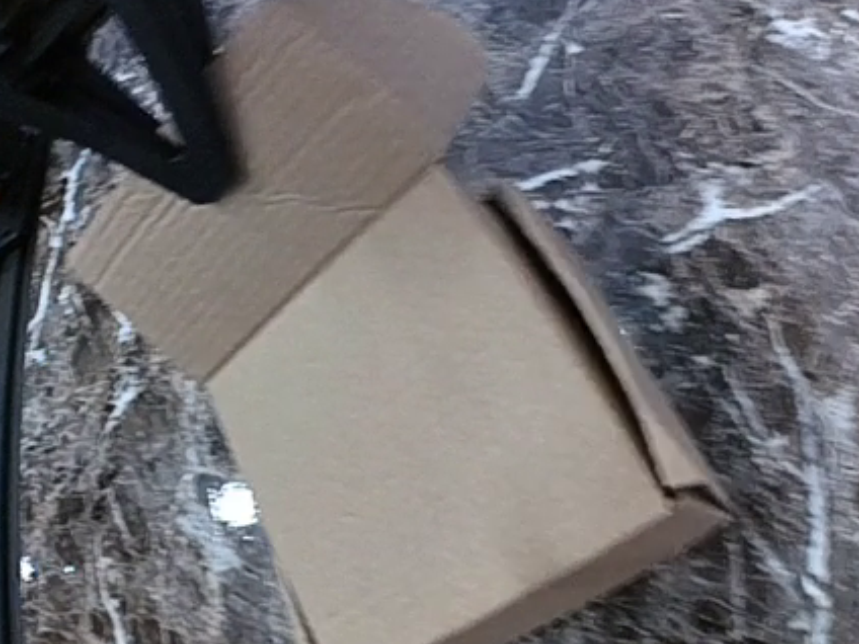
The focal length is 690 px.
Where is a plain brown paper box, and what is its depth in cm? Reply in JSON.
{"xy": [460, 450], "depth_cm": 16.0}
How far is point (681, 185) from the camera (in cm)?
25.8
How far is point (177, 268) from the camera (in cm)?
19.4
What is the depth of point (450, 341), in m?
0.16
